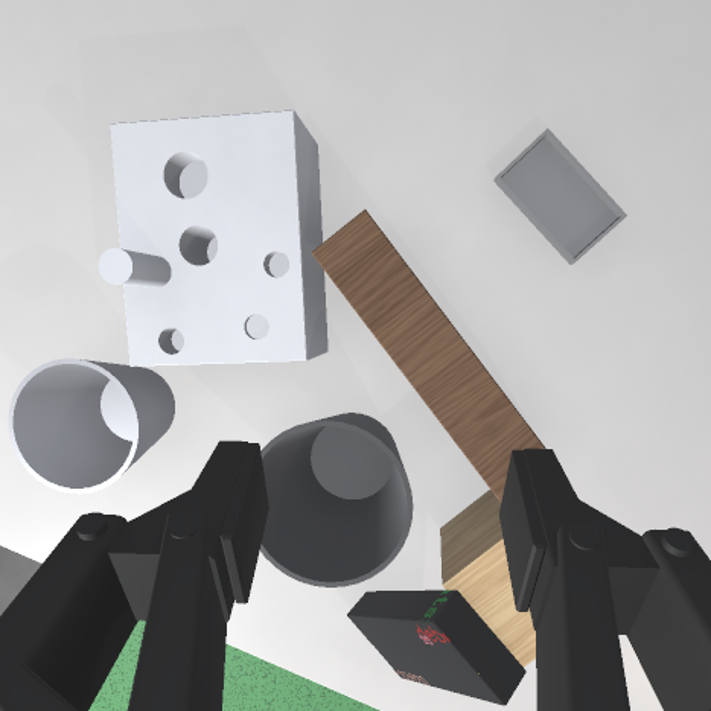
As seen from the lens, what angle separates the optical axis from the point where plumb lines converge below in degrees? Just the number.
9

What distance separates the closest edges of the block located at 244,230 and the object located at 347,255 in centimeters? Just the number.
0.5

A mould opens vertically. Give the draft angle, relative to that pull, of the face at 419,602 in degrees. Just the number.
0

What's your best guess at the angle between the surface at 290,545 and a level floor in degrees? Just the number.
82

